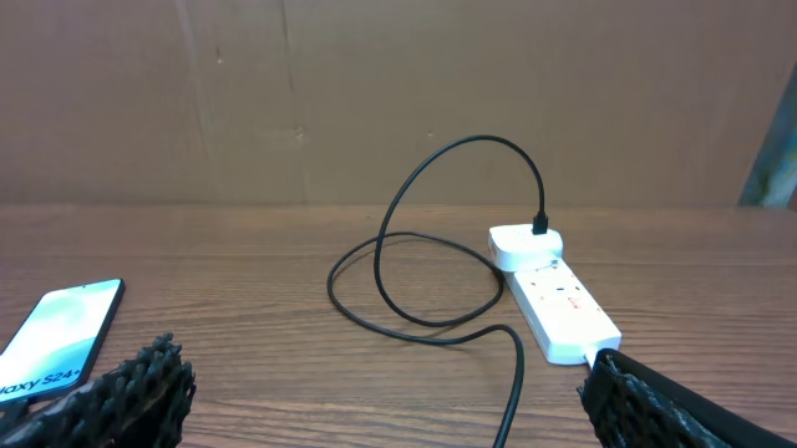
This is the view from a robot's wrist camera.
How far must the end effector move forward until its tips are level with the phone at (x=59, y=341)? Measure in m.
0.207 metres forward.

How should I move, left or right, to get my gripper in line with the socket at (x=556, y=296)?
Hmm, right.

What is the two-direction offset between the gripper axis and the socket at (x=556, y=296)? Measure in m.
The gripper should go 0.146 metres right and 0.145 metres down.

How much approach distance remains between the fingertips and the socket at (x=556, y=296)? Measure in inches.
The socket at (x=556, y=296) is 9.4 inches ahead.

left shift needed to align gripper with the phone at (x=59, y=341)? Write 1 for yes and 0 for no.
1

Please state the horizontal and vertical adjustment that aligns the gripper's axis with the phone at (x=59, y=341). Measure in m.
Aligning the claw with the phone at (x=59, y=341) in the gripper's own frame takes 0.301 metres left and 0.174 metres down.

